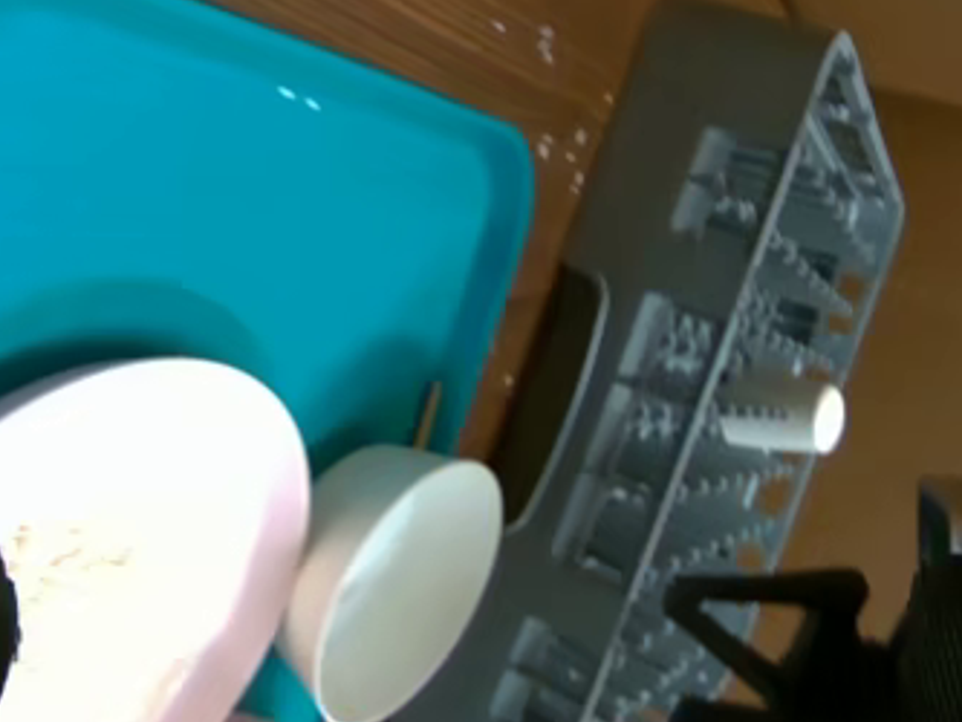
The gripper's remaining advance to be level with the grey dish rack at column 732, row 241 is 14.6 inches.
The straight-line distance between the gripper tips and the tray at column 143, row 183 is 8.3 inches.
